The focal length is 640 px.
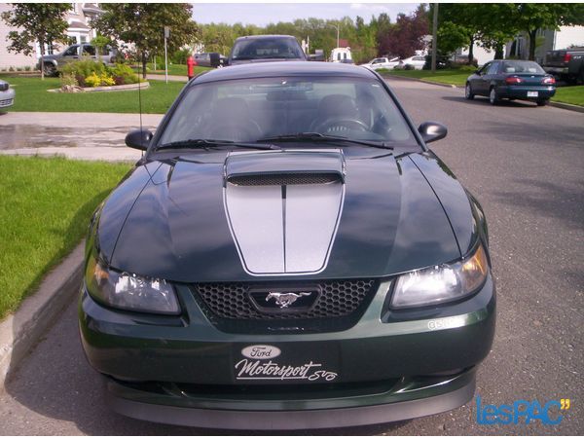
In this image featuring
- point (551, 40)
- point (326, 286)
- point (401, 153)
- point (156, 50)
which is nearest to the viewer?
point (326, 286)

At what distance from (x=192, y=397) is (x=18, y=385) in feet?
4.52

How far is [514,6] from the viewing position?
33469 mm

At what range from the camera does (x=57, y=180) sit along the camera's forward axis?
7.43 metres

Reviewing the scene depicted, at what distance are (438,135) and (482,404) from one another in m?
1.95

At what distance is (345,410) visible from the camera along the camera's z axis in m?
2.49

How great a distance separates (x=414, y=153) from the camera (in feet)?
12.7

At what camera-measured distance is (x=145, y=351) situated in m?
2.49

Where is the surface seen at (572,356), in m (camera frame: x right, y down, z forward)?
(1.54, 0.76, 3.54)

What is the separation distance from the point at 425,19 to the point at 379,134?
72.2 metres

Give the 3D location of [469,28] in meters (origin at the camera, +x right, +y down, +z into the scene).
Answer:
(13.18, -14.12, 47.84)

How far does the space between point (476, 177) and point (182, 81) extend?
2568 centimetres

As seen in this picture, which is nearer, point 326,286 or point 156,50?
point 326,286

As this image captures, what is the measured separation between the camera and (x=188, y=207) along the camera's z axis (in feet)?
9.80

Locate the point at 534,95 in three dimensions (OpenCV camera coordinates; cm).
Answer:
(732, -371, 1945)

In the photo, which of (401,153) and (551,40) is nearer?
(401,153)

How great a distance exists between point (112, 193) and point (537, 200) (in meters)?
5.27

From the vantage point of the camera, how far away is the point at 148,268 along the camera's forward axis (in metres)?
2.62

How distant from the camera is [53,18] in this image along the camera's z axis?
29578mm

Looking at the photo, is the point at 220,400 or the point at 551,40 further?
the point at 551,40

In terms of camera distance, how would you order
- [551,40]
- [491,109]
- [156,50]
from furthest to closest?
[551,40]
[156,50]
[491,109]

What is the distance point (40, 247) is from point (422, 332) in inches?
141

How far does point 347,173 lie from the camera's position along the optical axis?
332cm
